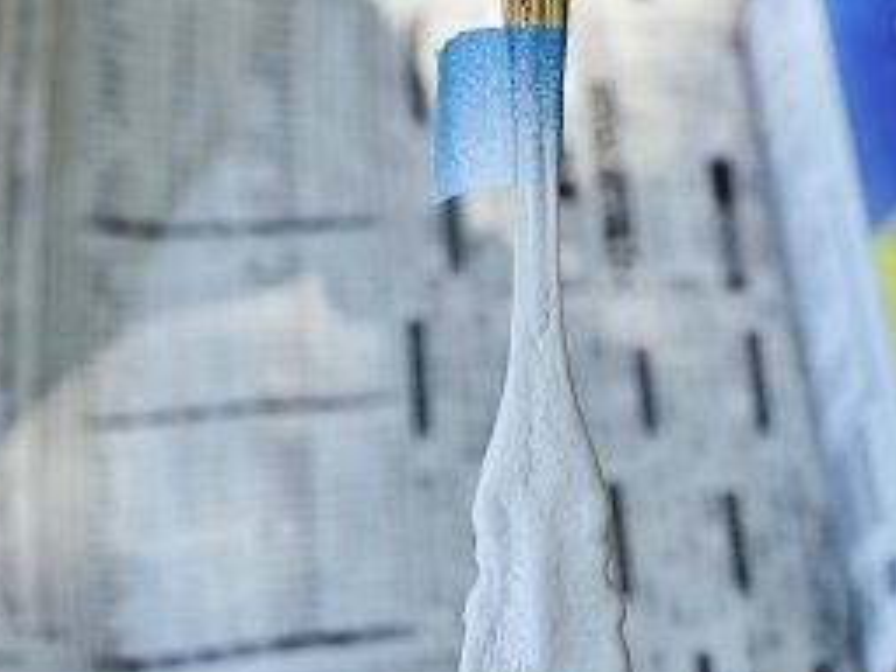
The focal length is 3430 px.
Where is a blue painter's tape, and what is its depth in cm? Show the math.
Pixel: (498, 110)
Endpoints: (470, 190), (523, 29)
Size in pixels = √((523 - 470)² + (190 - 29)²) = 169 px
Real size ≈ 2.2 cm
Depth = focal length × real size / size in pixels = 3430 × 2.2 / 169 = 44.7 cm
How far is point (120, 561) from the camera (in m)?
0.64
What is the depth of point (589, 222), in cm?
68.0
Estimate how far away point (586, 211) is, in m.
0.68
